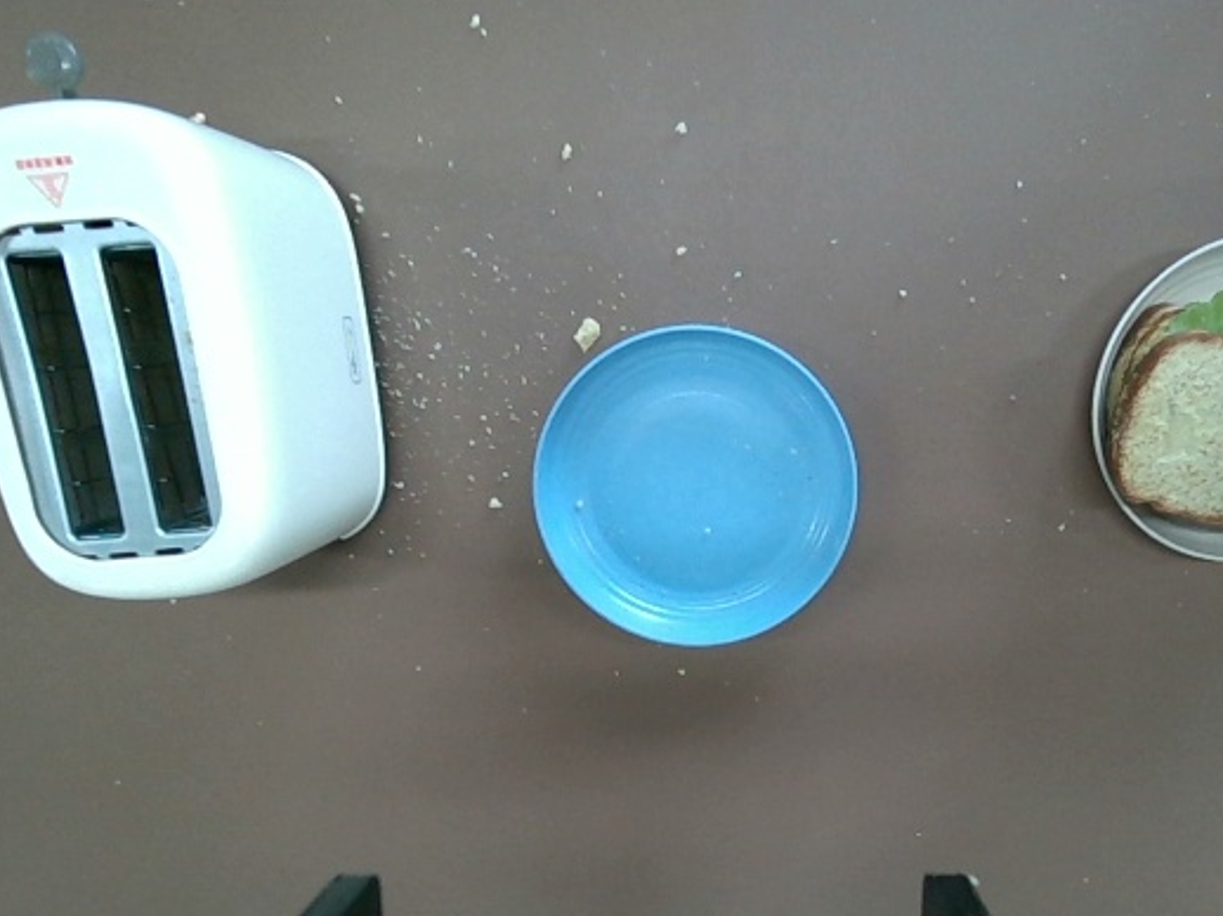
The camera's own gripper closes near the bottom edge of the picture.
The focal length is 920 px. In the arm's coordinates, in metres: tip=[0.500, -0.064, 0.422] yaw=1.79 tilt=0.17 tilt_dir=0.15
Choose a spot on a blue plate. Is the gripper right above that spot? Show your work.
Blue plate: pixel (697, 468)
Where the gripper would land: (704, 476)
Offset right in the picture ≈ -0.004 m
Offset up in the picture ≈ 0.005 m
Picture right, in the arm's axes = (cos(yaw), sin(yaw)) = (cos(1.79), sin(1.79)) = (-0.217, 0.976)
Picture up, in the arm's axes = (-sin(yaw), cos(yaw)) = (-0.976, -0.217)
Move = offset right * picture right + offset up * picture up = -0.004 * (-0.217, 0.976) + 0.005 * (-0.976, -0.217) = (-0.004, -0.005) m
Target = tip + move = (0.500, -0.064) + (-0.004, -0.005) = (0.496, -0.069) m
Distance to move = sqrt((-0.004)^2 + (-0.005)^2) = 0.006 m
Lined up (within 0.02 m)? 0.006 < 0.02, so yes
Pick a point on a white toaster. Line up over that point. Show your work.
White toaster: pixel (157, 296)
Where the gripper would land: (704, 476)
Offset right in the picture ≈ -0.246 m
Offset up in the picture ≈ 0.112 m
Picture right, in the arm's axes = (cos(yaw), sin(yaw)) = (cos(1.79), sin(1.79)) = (-0.217, 0.976)
Picture up, in the arm's axes = (-sin(yaw), cos(yaw)) = (-0.976, -0.217)
Move = offset right * picture right + offset up * picture up = -0.246 * (-0.217, 0.976) + 0.112 * (-0.976, -0.217) = (-0.056, -0.264) m
Target = tip + move = (0.500, -0.064) + (-0.056, -0.264) = (0.444, -0.328) m
Distance to move = sqrt((-0.056)^2 + (-0.264)^2) = 0.270 m
Lined up to begin with (within 0.02 m)? 0.270 >= 0.02, so no
